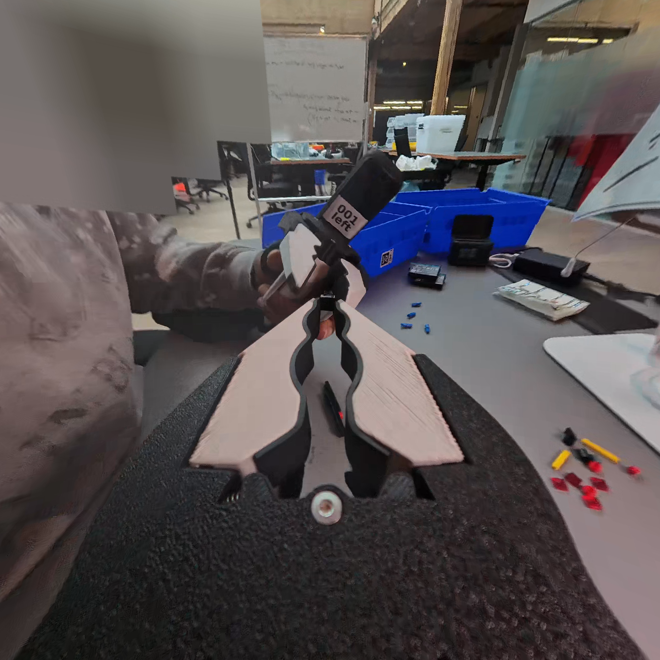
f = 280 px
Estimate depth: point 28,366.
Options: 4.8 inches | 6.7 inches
6.7 inches
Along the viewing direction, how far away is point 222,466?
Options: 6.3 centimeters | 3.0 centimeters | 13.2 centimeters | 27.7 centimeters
6.3 centimeters
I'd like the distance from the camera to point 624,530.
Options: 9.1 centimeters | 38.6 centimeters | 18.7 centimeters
18.7 centimeters
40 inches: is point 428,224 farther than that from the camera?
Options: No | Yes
No
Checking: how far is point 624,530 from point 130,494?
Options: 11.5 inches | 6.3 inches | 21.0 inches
11.5 inches
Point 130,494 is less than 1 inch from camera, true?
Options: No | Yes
No
